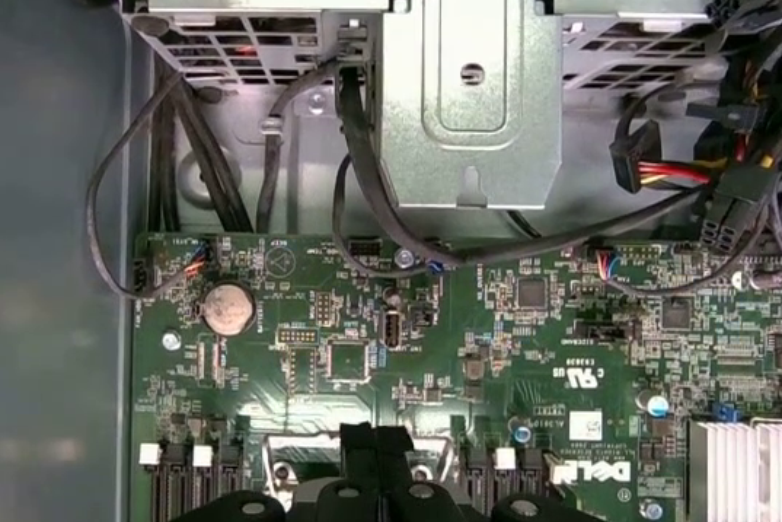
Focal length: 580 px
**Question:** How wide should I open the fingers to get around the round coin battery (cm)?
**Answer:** about 2.2 cm

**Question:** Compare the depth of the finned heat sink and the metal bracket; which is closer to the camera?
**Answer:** the metal bracket

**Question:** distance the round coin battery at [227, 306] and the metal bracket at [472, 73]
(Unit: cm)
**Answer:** about 13.1 cm

